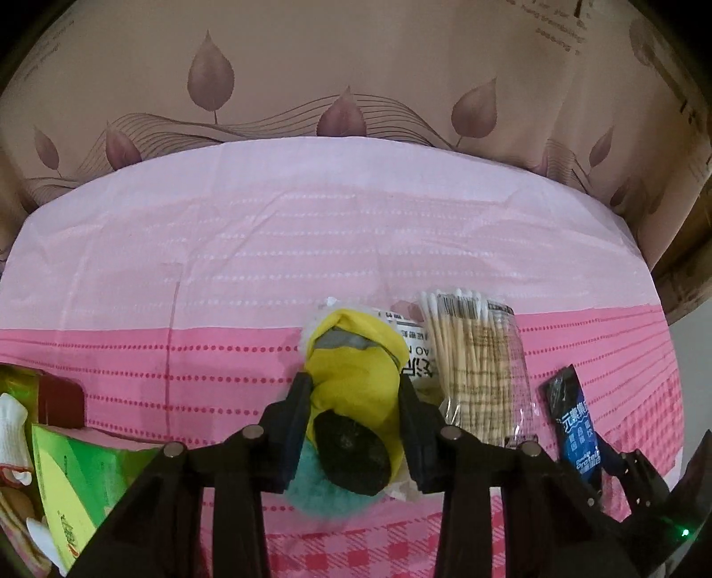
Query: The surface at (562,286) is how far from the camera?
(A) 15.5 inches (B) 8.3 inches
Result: B
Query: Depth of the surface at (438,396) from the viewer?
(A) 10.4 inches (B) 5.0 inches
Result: B
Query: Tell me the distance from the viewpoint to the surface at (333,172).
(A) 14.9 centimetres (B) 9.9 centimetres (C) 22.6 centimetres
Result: C
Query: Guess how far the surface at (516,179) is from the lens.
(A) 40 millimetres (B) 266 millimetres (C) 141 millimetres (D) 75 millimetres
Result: B
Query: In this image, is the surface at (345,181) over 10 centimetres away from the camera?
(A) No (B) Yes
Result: B
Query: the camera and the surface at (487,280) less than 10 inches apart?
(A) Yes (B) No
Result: A
